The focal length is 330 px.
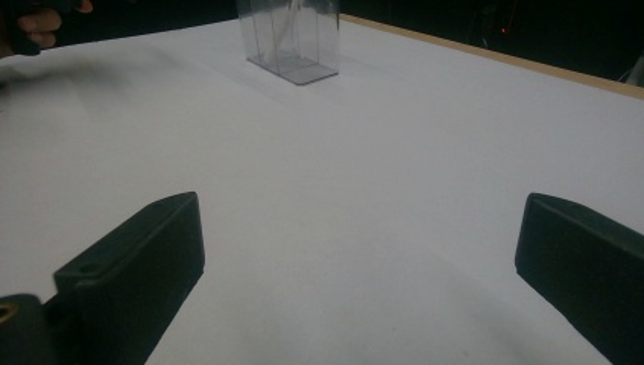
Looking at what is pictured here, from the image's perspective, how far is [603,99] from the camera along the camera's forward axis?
1.057ft

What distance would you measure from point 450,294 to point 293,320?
0.074 meters

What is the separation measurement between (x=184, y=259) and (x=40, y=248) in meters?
0.156

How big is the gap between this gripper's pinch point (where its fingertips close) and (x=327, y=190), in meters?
0.103

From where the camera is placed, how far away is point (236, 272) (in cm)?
16.5

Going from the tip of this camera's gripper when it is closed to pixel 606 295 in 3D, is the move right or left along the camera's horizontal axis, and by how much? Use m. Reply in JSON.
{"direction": "right", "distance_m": 0.050}

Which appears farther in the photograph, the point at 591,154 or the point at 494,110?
the point at 494,110

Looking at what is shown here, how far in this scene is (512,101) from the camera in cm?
32.3

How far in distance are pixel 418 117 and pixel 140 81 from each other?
30.6 centimetres

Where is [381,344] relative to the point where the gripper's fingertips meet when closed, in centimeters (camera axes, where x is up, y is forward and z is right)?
(-5.8, 2.3, 1.6)

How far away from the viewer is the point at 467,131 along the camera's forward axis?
27.5 centimetres

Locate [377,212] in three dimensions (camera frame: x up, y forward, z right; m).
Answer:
(-0.017, 0.199, 0.034)

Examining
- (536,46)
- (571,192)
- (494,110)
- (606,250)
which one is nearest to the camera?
(606,250)

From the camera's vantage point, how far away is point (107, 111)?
0.312 meters

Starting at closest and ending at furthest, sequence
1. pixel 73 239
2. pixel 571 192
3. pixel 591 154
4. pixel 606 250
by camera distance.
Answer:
pixel 606 250
pixel 73 239
pixel 571 192
pixel 591 154

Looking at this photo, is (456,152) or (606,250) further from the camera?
(456,152)

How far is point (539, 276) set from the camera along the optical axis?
0.083 metres

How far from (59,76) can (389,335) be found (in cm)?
45.4

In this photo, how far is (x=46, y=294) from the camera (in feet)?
0.510

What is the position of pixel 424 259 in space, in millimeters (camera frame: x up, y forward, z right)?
(-39, 171, 54)

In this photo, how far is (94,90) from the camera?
35.1 centimetres

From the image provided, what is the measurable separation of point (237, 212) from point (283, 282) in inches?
2.36

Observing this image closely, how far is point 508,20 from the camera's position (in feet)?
5.807

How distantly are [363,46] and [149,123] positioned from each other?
1.034 ft

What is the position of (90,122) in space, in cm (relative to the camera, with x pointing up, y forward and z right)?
(5.5, 29.5, -20.8)

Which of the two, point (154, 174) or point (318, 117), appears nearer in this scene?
point (154, 174)

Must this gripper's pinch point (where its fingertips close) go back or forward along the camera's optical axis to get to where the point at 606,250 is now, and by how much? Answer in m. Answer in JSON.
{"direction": "back", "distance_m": 0.046}
